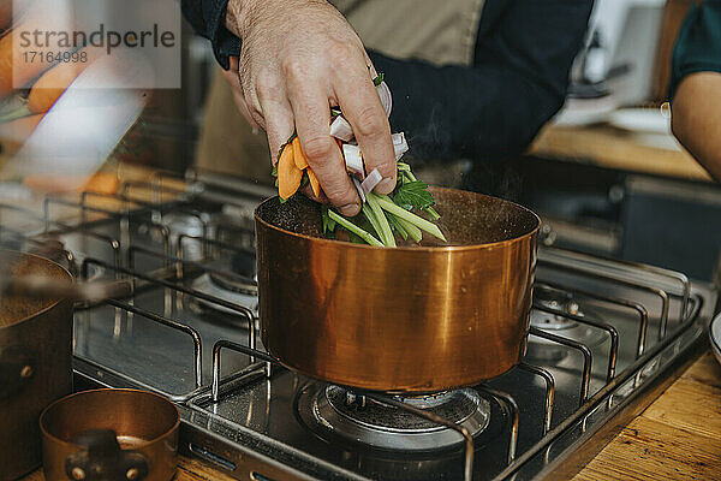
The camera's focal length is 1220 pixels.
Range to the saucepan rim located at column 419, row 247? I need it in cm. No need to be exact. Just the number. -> 91
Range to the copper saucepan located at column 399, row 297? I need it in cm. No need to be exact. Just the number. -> 87
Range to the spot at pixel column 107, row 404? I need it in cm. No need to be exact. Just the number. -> 93
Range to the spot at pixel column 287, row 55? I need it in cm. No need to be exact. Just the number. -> 94
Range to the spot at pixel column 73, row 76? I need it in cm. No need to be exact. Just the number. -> 120
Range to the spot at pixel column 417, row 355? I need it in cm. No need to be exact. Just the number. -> 88
